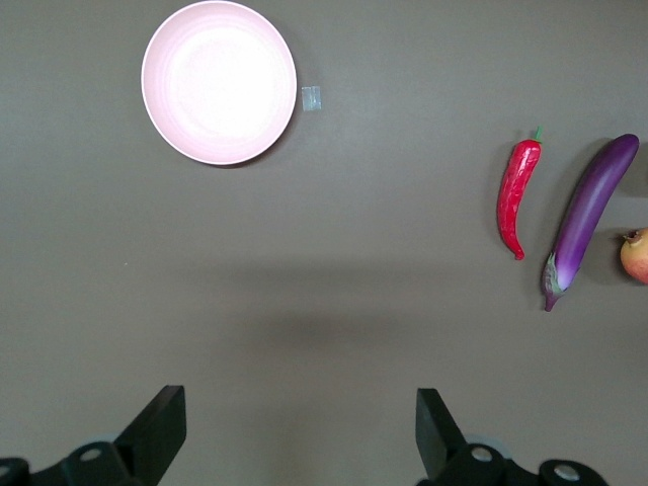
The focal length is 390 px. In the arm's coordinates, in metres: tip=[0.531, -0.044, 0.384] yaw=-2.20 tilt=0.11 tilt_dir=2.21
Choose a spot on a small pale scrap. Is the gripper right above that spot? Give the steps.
Small pale scrap: at (312, 99)
Spot straight below the gripper: (328, 237)
Offset right in the picture ~ -0.018 m
Offset up in the picture ~ 0.182 m
Picture right, in the arm's axes = (cos(yaw), sin(yaw)) = (cos(-2.20), sin(-2.20)) = (-0.589, -0.808)
Picture up, in the arm's axes = (-sin(yaw), cos(yaw)) = (0.808, -0.589)
Move = offset right * picture right + offset up * picture up = -0.018 * (-0.589, -0.808) + 0.182 * (0.808, -0.589) = (0.158, -0.093) m
Goal = tip + move = (0.531, -0.044) + (0.158, -0.093) = (0.689, -0.137) m
Length of the move = sqrt(0.158**2 + (-0.093)**2) = 0.183 m
Lined up (within 0.02 m)? 0.183 >= 0.02, so no
